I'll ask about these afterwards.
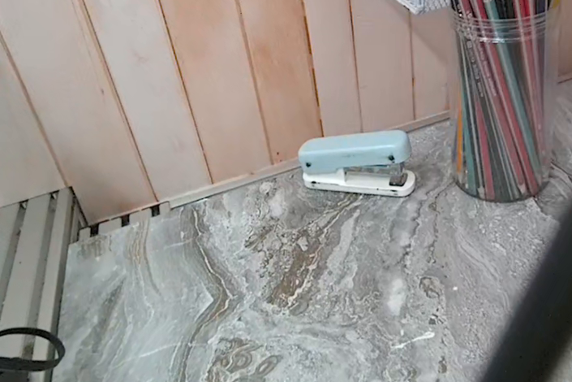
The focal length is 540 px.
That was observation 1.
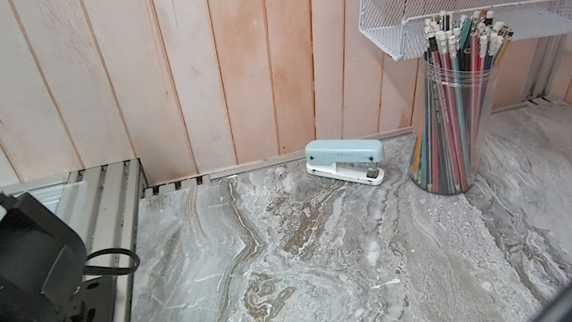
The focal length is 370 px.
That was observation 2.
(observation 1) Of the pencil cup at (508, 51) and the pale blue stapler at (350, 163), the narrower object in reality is the pale blue stapler.
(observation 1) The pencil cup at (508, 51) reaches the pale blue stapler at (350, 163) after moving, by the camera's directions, 115 mm left, 77 mm down and 82 mm forward.
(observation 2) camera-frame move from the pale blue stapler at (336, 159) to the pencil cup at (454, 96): 126 mm right, 61 mm up and 78 mm back
